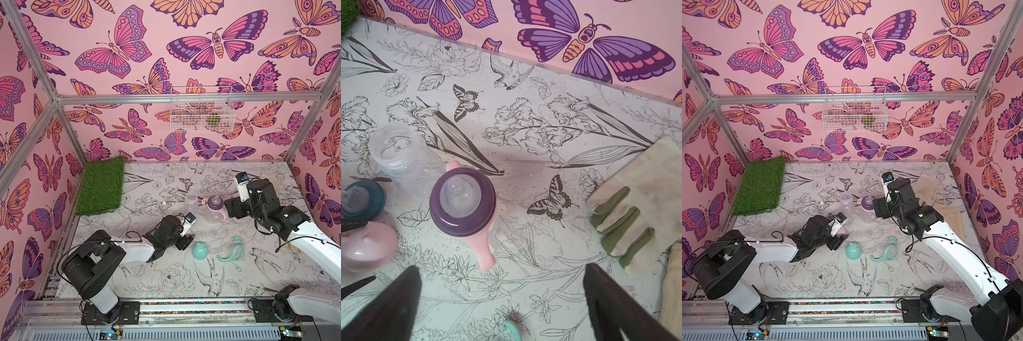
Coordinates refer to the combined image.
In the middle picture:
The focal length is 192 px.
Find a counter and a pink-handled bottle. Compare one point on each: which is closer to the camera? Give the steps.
Counter: at (529, 141), depth ~ 38.7 cm
Pink-handled bottle: at (463, 203), depth ~ 18.1 cm
Compare the depths: 18.1 < 38.7
Closer: pink-handled bottle
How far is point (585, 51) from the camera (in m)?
0.443
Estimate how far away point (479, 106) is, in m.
0.416
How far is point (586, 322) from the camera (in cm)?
27.4
